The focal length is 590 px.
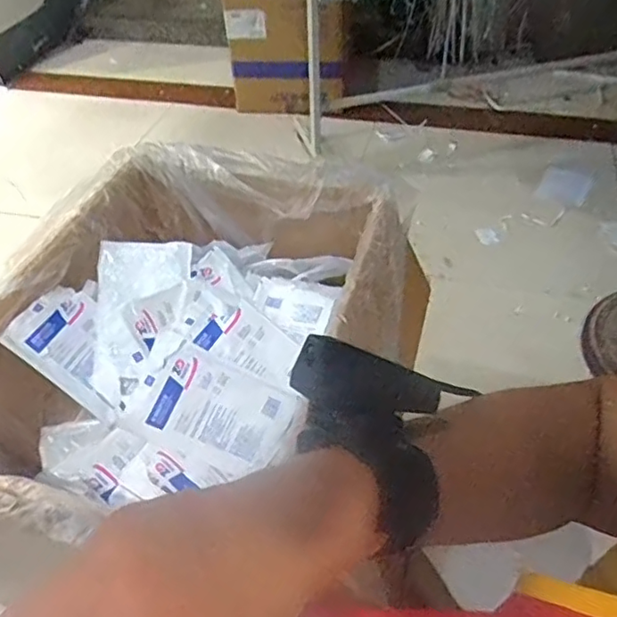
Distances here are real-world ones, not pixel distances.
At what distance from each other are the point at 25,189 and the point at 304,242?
5.442ft

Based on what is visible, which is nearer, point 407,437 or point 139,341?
point 407,437

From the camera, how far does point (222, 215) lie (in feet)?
3.195

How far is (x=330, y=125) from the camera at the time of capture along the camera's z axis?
2.179m

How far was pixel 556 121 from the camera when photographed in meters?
2.618

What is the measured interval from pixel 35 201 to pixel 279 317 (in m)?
1.694

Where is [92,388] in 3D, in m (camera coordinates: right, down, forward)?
(-0.287, 0.106, 0.788)

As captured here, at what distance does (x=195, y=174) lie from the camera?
932 mm

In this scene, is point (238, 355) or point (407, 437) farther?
point (238, 355)

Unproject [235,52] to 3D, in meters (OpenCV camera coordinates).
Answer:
(-0.275, -0.971, 2.247)

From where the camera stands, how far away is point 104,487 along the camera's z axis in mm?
726

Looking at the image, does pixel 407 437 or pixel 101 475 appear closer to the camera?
pixel 407 437

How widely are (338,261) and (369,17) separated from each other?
80.38 inches

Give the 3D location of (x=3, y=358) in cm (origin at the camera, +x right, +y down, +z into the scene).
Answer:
(-37.9, 6.3, 73.6)

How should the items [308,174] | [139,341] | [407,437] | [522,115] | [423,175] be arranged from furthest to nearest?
1. [522,115]
2. [423,175]
3. [308,174]
4. [139,341]
5. [407,437]

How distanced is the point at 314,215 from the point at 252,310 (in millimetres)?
206

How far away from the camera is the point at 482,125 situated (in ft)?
8.402

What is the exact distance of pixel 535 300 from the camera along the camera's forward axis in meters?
1.493

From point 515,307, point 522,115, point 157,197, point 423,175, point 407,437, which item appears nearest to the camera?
point 407,437

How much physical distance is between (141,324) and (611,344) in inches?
42.46

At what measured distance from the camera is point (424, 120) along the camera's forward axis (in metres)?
2.259

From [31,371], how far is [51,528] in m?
0.321

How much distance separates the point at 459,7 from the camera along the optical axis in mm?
2556
